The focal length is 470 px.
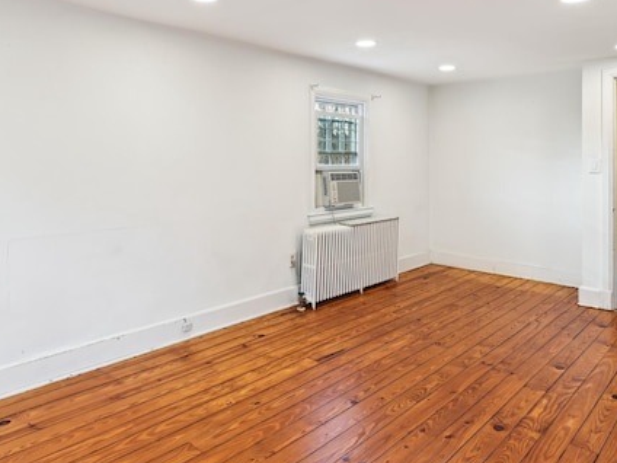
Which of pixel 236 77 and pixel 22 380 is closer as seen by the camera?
pixel 22 380

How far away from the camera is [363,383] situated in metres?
3.14

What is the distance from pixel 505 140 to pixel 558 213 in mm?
1043

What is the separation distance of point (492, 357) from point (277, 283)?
192 cm

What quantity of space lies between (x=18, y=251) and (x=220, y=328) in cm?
177

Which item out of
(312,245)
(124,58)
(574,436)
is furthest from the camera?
(312,245)

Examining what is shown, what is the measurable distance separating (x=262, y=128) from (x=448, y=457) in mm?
2950

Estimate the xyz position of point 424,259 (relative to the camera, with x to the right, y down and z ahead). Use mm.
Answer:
(1560, 374, 6706)

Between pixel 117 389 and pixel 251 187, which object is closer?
pixel 117 389

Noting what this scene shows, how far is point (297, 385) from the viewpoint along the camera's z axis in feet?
10.1

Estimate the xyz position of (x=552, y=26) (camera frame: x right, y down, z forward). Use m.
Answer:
(1.80, -1.53, 3.61)

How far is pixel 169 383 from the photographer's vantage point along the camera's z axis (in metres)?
3.04

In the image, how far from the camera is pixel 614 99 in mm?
4751

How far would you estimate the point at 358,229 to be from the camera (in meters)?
5.10

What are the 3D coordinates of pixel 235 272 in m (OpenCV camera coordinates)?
(-0.66, 0.36, 4.15)

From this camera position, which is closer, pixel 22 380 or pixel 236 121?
pixel 22 380

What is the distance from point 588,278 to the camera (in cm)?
498

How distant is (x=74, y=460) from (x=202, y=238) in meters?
1.92

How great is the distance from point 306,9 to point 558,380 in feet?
9.64

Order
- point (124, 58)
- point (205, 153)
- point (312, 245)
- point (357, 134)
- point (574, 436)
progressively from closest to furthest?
point (574, 436), point (124, 58), point (205, 153), point (312, 245), point (357, 134)

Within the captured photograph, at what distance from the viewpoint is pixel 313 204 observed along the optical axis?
4.87m

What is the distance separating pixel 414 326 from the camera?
424 centimetres

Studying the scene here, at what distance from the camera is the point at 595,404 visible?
2.99m
